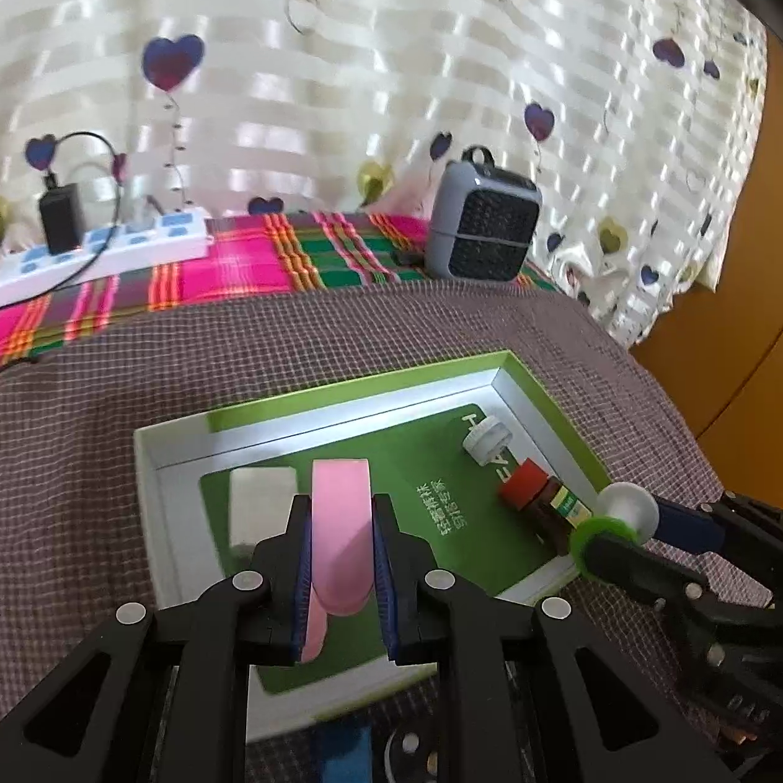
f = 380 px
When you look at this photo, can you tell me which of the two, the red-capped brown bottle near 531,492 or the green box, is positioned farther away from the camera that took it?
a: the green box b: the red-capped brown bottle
a
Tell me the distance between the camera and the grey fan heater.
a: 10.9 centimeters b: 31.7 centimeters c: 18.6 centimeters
b
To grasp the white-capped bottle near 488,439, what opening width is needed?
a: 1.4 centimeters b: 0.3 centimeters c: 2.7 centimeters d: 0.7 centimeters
c
